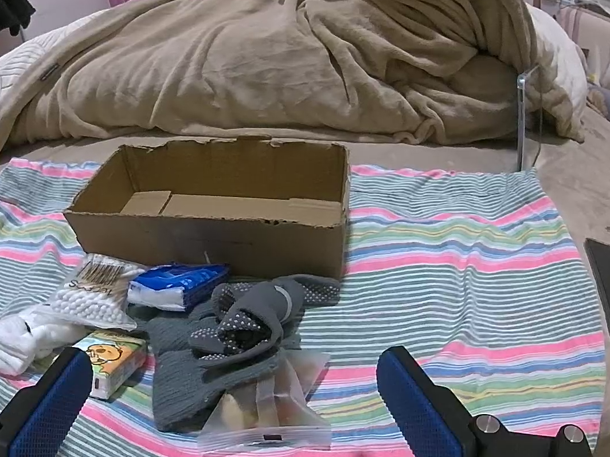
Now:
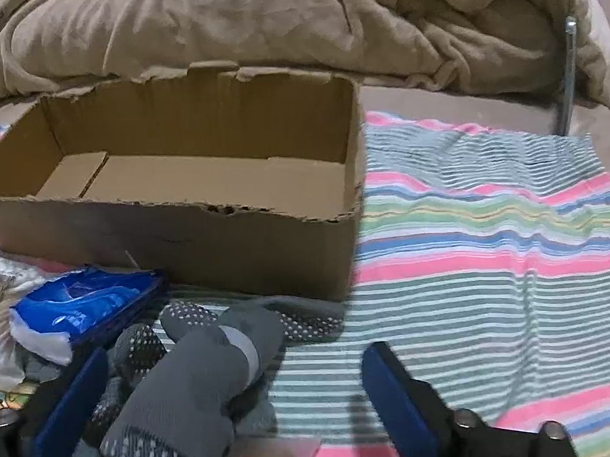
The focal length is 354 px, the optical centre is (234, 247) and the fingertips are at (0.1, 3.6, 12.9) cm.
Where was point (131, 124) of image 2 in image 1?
[192, 172]
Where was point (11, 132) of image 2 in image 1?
[101, 170]
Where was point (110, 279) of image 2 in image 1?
[196, 267]
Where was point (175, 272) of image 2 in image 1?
[234, 267]
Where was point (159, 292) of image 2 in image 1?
[226, 277]
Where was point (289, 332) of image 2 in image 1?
[307, 297]
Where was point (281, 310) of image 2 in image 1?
[303, 282]
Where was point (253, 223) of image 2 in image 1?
[289, 230]
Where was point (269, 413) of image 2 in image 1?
[297, 340]
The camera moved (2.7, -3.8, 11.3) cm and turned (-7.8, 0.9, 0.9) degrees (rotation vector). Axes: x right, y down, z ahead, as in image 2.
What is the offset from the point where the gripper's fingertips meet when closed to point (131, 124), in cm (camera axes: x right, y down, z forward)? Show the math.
In image 1: (192, 172)
Lens distortion: too large to triangulate
Estimated depth ≈ 26.3 cm
Right of the camera ≈ -8.2 cm
Down from the camera ≈ -9.9 cm
From the fingertips = (right, down, depth) − fingertips = (-8.2, -9.9, 26.3) − (0.1, 3.6, 12.9) = (-8.3, -13.5, 13.4) cm
Is that point where the fingertips would close? no
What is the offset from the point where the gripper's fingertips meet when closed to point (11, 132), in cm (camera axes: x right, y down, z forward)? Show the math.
In image 1: (101, 170)
Lens distortion: too large to triangulate
Estimated depth ≈ 22.9 cm
Right of the camera ≈ -17.7 cm
Down from the camera ≈ -9.2 cm
From the fingertips = (right, down, depth) − fingertips = (-17.7, -9.2, 22.9) − (0.1, 3.6, 12.9) = (-17.8, -12.8, 10.0) cm
Is that point where the fingertips would close? no
